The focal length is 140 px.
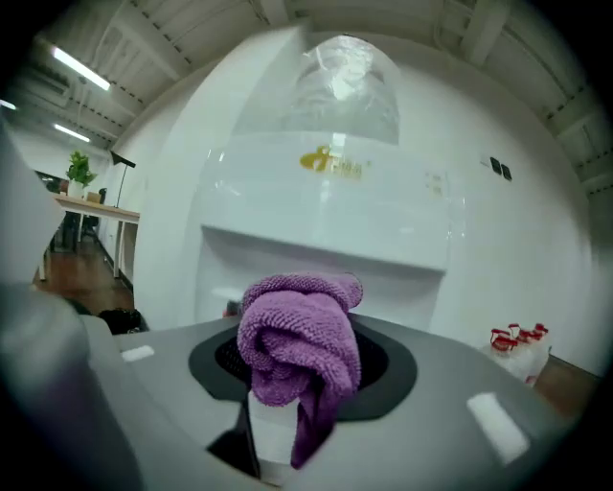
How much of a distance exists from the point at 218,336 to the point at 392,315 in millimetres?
152

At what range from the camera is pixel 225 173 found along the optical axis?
129 millimetres

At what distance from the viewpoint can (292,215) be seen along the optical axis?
0.115 metres

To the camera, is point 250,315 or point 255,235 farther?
point 255,235

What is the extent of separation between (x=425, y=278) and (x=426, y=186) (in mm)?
85

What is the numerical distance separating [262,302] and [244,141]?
0.514 ft

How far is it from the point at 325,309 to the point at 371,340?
0.032m

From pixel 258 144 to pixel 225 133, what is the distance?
0.445 meters

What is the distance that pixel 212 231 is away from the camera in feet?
0.440

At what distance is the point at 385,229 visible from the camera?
0.341ft

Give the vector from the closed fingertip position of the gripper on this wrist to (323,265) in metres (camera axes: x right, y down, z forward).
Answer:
(0.026, -0.031, 0.035)

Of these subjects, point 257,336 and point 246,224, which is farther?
point 246,224

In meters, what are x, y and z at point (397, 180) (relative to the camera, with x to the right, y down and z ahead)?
(0.080, -0.053, 0.105)

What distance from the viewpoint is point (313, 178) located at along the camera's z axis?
114mm

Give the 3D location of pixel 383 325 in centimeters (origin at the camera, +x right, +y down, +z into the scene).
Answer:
(4.8, 5.0, 7.5)

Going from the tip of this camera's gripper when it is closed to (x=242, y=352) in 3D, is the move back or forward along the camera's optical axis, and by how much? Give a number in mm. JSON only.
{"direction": "back", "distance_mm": 48}

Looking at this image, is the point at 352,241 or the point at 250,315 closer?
the point at 250,315

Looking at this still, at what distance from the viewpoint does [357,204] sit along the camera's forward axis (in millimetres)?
108

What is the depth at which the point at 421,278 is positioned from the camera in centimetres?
11.4

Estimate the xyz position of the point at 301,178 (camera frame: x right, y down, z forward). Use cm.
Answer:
(-0.2, -5.4, 11.6)

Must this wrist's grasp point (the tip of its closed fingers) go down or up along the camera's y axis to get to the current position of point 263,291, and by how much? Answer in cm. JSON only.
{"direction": "up", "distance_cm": 2.7}

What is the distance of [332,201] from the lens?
111mm

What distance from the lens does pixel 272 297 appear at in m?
0.069

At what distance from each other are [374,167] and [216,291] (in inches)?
7.84

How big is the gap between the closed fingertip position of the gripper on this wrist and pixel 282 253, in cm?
6.1
